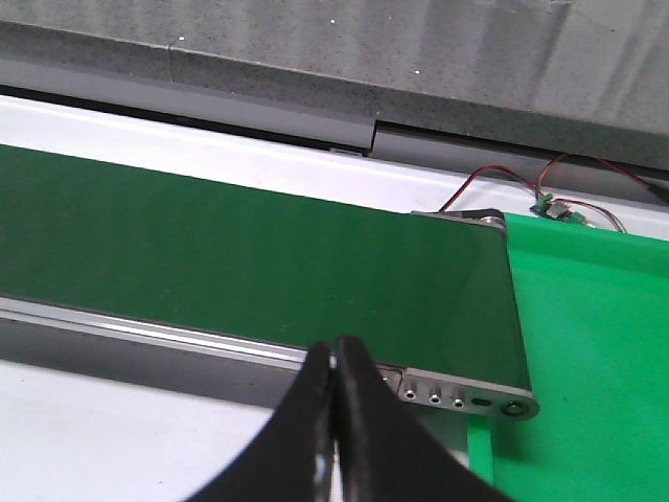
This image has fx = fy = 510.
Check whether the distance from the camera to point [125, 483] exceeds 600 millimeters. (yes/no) No.
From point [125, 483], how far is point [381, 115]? Roughly 403 millimeters.
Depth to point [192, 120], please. Roughly 600 millimeters.
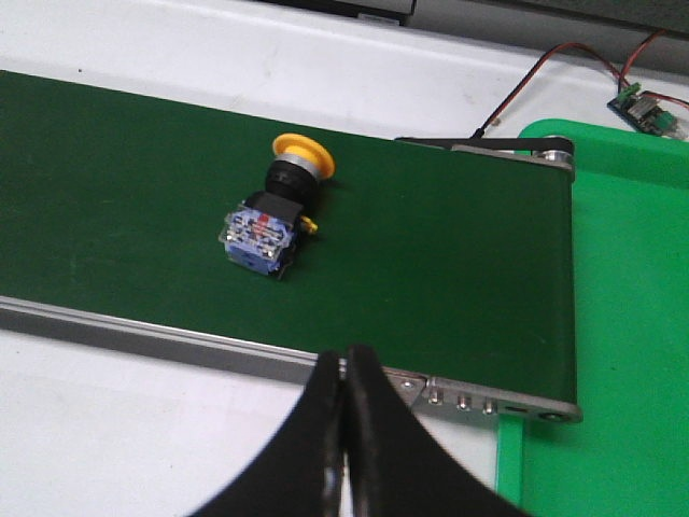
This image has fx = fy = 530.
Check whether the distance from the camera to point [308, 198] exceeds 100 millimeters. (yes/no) Yes.
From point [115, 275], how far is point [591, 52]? Roughly 419 millimeters.
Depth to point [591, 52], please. Roughly 459 millimeters.
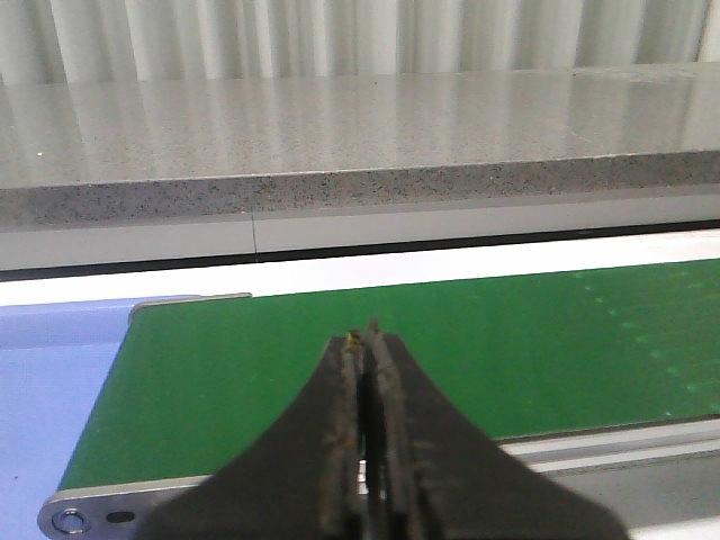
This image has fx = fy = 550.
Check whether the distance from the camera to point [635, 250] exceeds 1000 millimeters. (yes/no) No.
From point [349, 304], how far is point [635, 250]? Roughly 331 millimeters.
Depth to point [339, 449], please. Roughly 75 millimeters.
